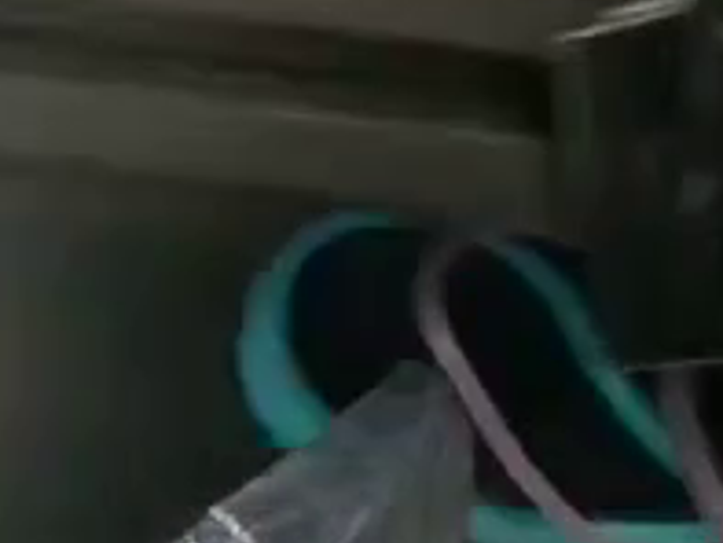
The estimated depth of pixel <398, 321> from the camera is 12.4 cm.
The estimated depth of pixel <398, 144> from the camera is 10.3 cm.
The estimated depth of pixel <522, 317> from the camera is 12.0 cm.
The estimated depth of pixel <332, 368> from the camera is 12.7 cm.
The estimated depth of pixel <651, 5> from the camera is 8.5 cm.
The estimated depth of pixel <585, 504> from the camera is 12.1 cm.
